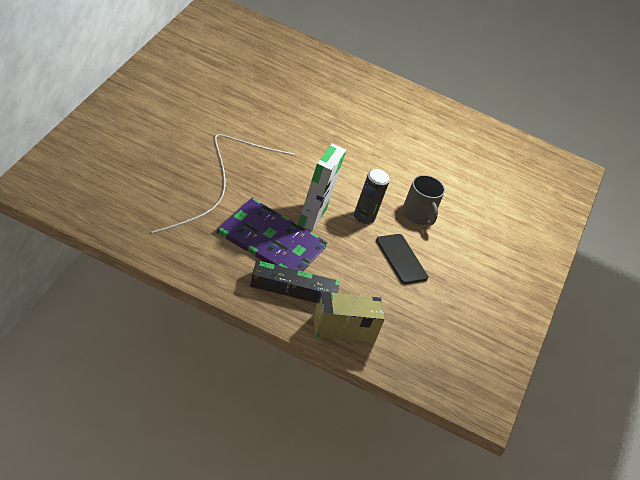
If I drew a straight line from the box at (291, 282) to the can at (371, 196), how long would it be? 0.32 meters.
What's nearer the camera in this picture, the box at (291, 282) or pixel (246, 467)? The box at (291, 282).
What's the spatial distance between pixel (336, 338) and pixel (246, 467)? 0.63 meters.
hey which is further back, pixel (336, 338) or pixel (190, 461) Pixel (190, 461).
